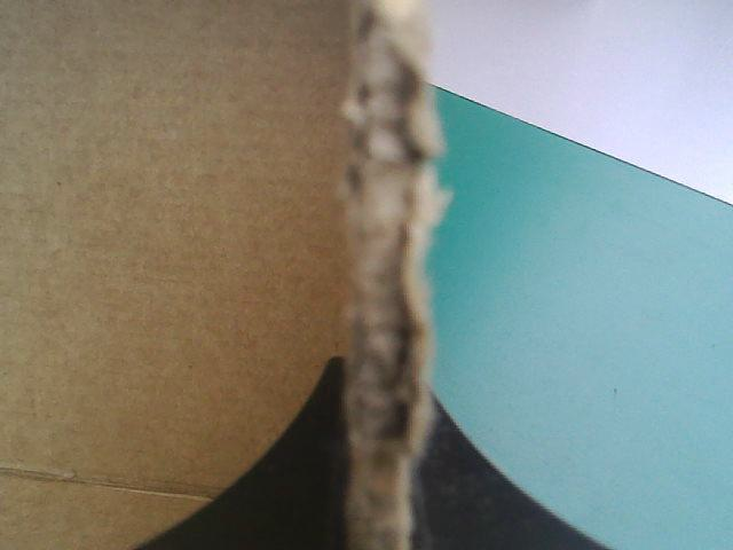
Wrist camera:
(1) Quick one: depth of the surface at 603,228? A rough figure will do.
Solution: About 52 centimeters from the camera.
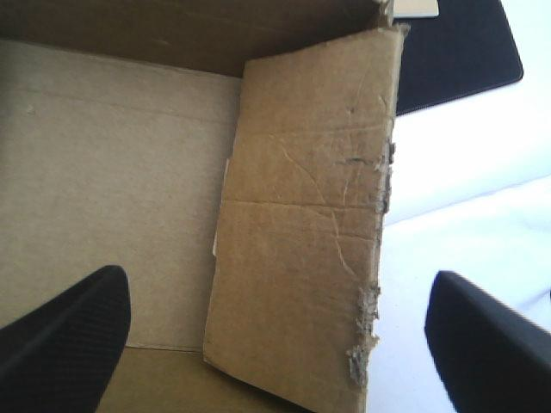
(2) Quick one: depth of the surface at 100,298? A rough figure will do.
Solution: About 10 centimeters from the camera.
